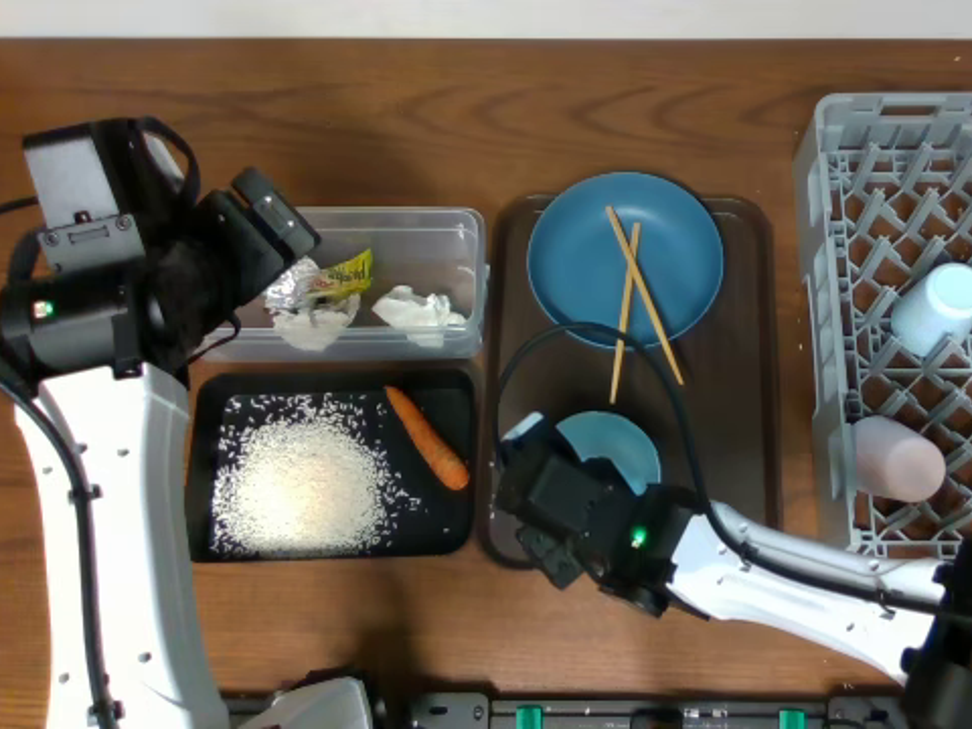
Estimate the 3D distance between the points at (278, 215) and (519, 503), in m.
0.26
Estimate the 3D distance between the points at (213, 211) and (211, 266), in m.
0.05
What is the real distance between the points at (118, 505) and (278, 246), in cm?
24.7
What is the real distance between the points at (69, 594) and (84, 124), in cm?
23.7
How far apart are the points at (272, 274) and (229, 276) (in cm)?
3.0
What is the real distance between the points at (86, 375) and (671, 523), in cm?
35.0
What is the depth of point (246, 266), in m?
0.61
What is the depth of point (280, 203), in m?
0.62
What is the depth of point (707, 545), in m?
0.57
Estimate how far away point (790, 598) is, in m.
0.51
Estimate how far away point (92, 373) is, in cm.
42.9
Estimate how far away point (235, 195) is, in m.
0.61
